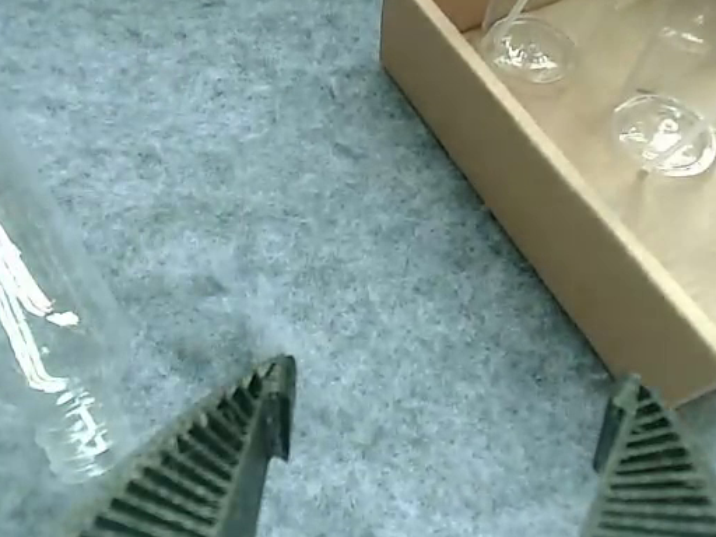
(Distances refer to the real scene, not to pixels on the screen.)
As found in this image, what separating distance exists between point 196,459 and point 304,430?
75 mm

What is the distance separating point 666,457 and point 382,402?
8.8 cm

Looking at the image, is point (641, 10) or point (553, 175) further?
point (641, 10)

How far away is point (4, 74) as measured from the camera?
0.710 ft

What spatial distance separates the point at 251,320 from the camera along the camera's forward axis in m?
0.182

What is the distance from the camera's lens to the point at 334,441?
0.554ft

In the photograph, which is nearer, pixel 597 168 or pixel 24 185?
pixel 24 185

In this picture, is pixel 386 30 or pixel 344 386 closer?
pixel 344 386

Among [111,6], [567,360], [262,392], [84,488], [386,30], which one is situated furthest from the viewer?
[111,6]

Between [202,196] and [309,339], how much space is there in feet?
0.195

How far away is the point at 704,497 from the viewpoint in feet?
0.289

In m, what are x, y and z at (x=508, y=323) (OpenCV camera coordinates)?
(0.045, 0.016, 0.189)

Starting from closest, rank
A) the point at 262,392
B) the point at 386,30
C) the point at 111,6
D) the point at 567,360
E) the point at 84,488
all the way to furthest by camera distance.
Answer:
1. the point at 262,392
2. the point at 84,488
3. the point at 567,360
4. the point at 386,30
5. the point at 111,6

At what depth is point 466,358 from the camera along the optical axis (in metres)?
0.183

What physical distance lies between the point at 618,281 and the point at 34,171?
17.7cm

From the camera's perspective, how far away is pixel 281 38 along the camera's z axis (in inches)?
9.27

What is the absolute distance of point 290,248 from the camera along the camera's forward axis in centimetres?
19.4

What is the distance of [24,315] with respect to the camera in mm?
177

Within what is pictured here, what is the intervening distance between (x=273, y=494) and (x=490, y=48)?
173mm

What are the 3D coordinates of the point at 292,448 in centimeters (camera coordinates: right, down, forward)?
(-1.7, 4.7, 16.7)

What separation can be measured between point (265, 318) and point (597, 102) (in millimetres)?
145

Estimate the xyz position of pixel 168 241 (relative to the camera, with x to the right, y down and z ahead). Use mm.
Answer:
(-58, -8, 192)

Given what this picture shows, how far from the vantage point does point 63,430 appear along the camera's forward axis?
0.538ft
